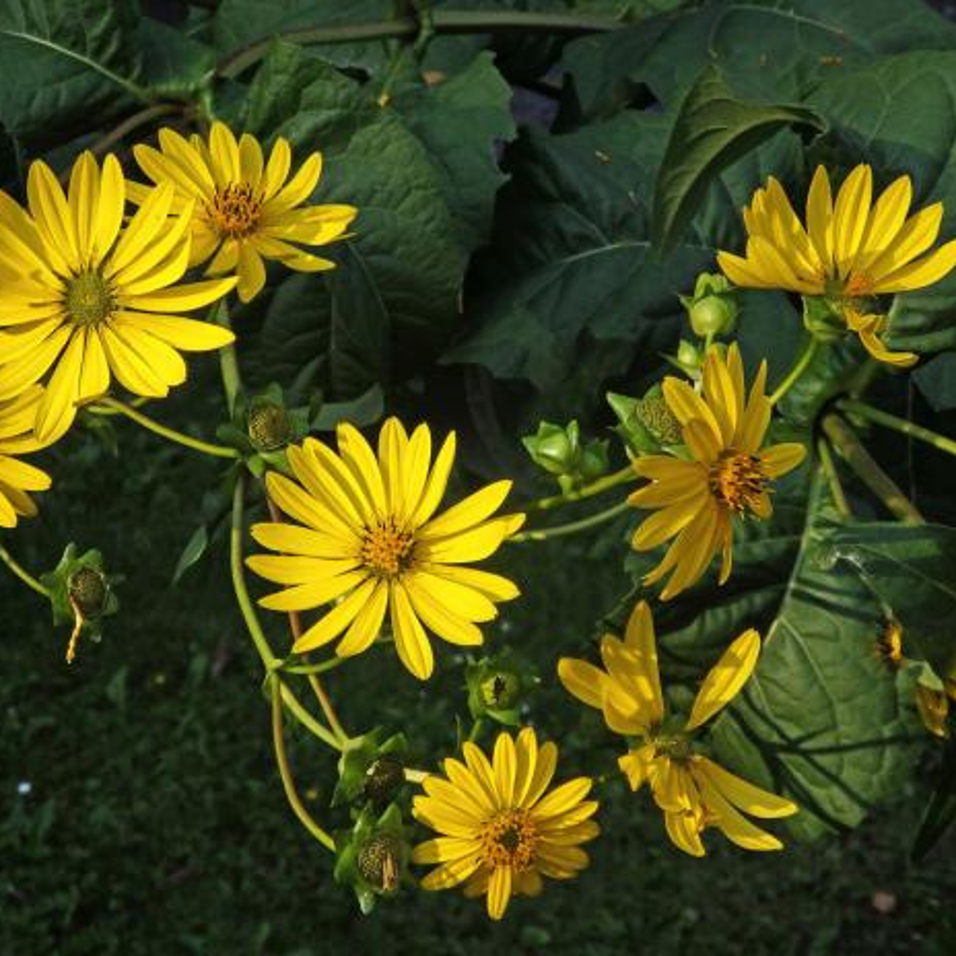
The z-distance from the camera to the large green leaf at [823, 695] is 66.9 cm.
